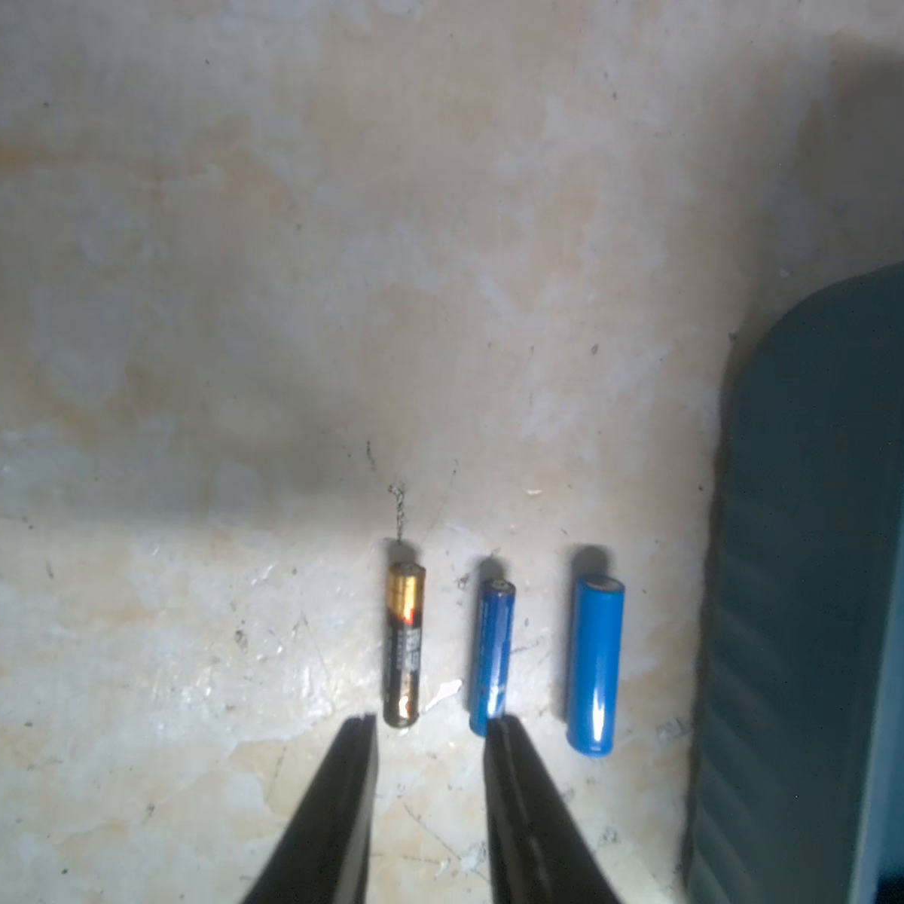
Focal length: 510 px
Ignoring sideways offset, the thin blue battery at column 499, row 594 is ahead of the fingertips along the tool axis by 47 mm.
Ignoring sideways offset, the thick blue battery at column 600, row 591 is ahead of the fingertips along the tool axis by 49 mm.
Ignoring sideways offset, the black-gold battery at column 404, row 575 is ahead of the fingertips along the tool axis by 47 mm.
The lateral move that lines the hand up with the thin blue battery at column 499, row 594 is 15 mm to the right.
In this image, the thick blue battery at column 600, row 591 sits on the gripper's right.
